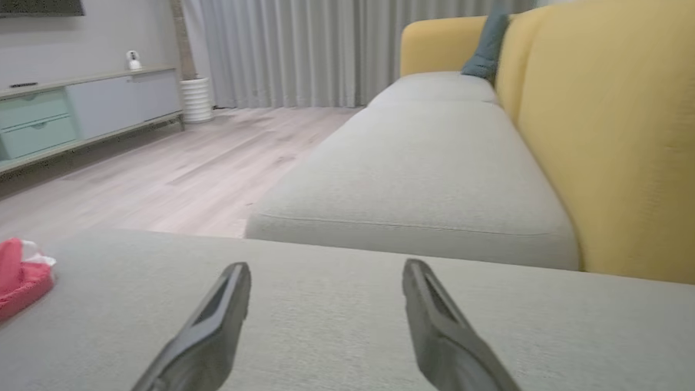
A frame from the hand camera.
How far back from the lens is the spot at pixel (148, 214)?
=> ~1.54 m
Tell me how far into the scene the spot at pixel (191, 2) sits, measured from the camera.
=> ~3.76 m
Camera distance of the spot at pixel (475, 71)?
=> ~2.28 m
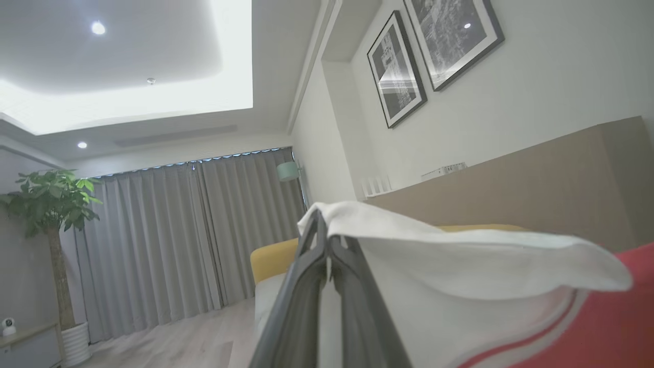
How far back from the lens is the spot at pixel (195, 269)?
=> ~3.37 m
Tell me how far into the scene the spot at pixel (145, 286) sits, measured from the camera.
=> ~3.18 m
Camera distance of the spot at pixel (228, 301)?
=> ~3.41 m
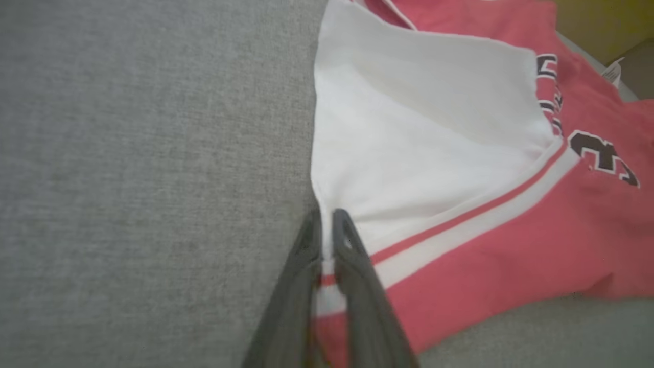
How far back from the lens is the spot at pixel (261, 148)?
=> ~0.10 m
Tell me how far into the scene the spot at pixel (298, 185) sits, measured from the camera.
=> ~0.10 m
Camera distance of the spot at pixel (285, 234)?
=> ~0.09 m
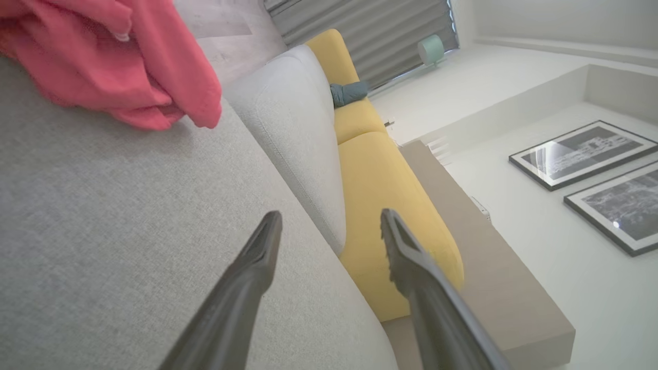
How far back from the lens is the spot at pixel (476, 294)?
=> ~0.90 m
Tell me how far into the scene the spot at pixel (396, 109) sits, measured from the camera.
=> ~2.63 m
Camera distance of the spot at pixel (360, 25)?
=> ~3.20 m
